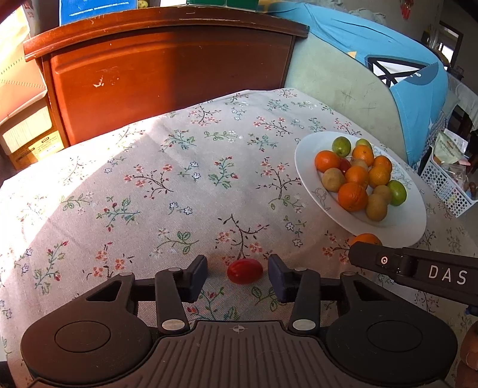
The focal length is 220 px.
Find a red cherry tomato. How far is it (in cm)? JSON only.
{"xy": [244, 271], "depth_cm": 15.5}
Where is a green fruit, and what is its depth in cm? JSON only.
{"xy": [341, 146], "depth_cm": 27.2}
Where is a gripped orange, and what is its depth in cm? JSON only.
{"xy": [352, 197], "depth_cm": 20.6}
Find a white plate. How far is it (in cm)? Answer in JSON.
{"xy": [402, 228], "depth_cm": 21.2}
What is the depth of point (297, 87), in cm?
43.8
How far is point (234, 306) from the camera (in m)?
0.15
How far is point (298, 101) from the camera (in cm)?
39.6
